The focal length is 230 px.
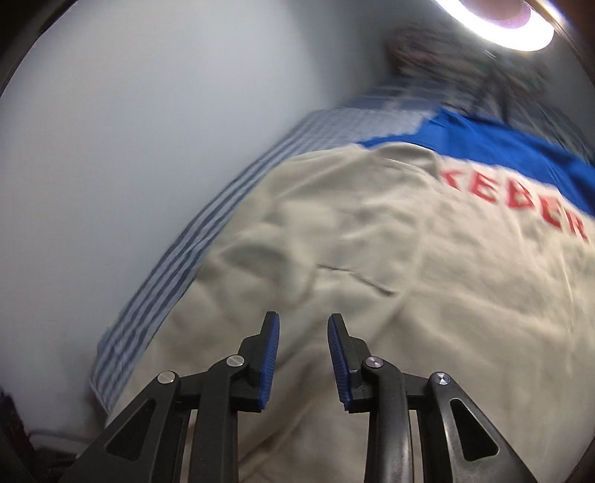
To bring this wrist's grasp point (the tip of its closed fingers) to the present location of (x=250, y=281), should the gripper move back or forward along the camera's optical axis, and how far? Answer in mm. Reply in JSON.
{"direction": "forward", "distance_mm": 65}

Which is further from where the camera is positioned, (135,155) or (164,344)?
(135,155)

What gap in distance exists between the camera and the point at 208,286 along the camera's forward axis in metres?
0.195

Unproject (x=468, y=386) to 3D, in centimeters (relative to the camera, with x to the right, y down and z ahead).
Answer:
(10.3, 8.1, 9.2)

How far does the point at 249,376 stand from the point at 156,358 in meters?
0.168

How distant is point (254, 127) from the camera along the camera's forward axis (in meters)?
0.394

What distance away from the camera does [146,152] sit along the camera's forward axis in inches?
10.20

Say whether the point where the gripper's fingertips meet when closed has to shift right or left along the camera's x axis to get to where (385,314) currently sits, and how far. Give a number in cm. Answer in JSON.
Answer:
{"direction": "right", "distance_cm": 5.7}

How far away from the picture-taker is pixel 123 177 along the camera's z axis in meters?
0.244

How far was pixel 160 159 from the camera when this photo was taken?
0.283 metres

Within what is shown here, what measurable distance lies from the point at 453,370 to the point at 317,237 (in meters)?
0.154

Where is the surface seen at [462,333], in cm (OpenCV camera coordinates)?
(10.5, 5.2, 11.2)

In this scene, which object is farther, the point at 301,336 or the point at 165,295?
the point at 165,295

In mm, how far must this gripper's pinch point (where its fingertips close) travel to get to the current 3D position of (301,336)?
34

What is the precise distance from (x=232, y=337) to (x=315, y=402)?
80 mm

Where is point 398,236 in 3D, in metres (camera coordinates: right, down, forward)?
(0.080, -0.013, 0.171)

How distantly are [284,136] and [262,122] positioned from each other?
69mm

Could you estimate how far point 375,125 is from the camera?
0.361m

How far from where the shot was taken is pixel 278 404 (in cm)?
12.7

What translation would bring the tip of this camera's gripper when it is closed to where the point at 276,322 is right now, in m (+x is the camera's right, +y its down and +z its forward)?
(-0.012, -0.004, -0.026)

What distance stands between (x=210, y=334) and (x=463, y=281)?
0.652 feet

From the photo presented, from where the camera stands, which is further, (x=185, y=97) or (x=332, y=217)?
(x=185, y=97)

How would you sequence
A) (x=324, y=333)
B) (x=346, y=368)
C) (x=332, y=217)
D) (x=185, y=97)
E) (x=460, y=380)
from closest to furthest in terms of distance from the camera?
(x=346, y=368)
(x=460, y=380)
(x=324, y=333)
(x=332, y=217)
(x=185, y=97)

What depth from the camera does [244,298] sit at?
0.602ft

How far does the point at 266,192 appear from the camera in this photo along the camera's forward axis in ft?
0.831

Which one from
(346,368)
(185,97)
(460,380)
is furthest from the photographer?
(185,97)

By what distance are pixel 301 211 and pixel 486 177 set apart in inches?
9.74
